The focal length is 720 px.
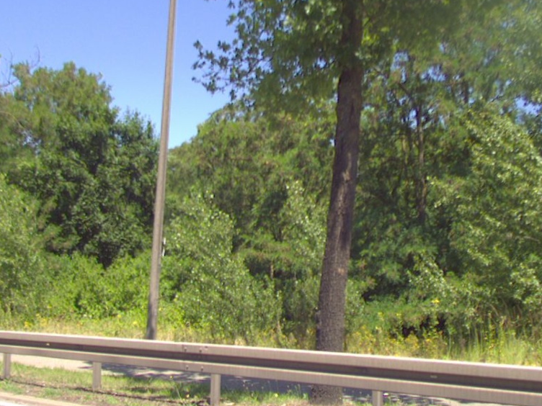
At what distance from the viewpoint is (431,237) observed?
20.7m

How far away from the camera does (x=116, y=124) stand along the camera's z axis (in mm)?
34713

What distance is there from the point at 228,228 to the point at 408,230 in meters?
5.73

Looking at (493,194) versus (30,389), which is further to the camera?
(493,194)

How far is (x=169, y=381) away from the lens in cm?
1046

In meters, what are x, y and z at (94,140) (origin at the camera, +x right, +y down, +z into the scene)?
(-8.00, -2.75, 32.20)

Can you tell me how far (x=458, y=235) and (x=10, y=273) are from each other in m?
16.7

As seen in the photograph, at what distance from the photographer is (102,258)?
31781mm

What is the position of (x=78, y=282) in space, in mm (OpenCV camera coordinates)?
(-7668, 3079, 28043)

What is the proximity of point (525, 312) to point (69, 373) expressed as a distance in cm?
917

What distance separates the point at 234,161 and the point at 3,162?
13.0 meters

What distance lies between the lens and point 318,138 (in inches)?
907

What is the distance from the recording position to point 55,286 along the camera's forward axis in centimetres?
2569

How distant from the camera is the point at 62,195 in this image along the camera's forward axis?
32170 mm

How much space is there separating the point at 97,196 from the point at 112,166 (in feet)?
5.07

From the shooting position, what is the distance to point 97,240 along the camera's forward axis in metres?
31.5

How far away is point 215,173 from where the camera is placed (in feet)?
100.0

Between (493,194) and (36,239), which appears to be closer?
(493,194)

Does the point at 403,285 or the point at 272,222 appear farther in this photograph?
the point at 272,222

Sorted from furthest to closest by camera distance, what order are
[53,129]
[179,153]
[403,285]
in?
[179,153] → [53,129] → [403,285]

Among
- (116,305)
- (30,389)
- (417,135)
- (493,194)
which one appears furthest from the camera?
(116,305)

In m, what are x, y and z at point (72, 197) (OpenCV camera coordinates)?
(-9.40, -0.24, 33.42)

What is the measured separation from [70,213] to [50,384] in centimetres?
2238
